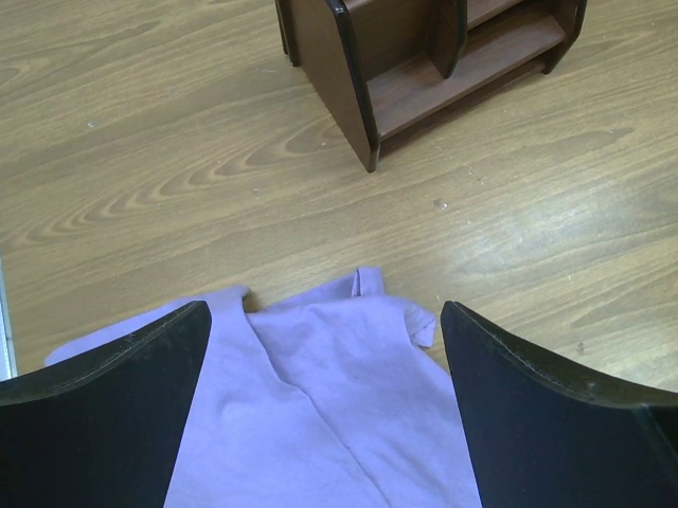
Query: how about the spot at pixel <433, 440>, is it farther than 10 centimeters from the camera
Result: Yes
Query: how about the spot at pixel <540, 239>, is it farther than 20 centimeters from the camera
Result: Yes
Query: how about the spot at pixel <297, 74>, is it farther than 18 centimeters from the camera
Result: Yes
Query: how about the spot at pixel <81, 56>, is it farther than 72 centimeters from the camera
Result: No
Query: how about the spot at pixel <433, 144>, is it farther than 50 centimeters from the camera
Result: No
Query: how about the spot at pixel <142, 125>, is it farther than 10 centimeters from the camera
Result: Yes
